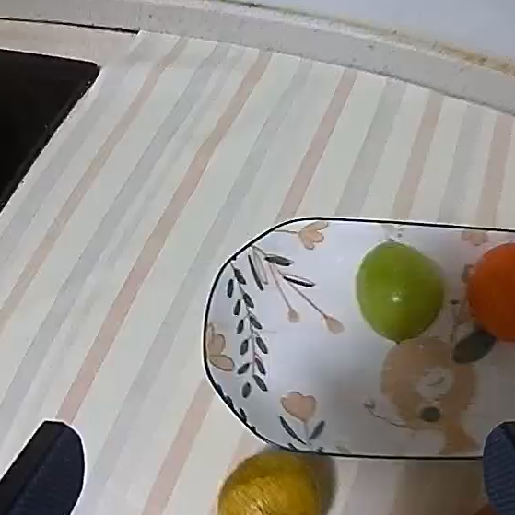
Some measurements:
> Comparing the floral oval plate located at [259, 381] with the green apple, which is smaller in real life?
green apple
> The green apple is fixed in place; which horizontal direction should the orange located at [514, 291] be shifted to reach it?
left
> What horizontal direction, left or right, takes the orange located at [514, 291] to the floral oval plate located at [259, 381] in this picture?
left
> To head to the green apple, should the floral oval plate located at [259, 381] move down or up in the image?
up
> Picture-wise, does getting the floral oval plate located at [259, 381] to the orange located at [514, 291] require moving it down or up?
up
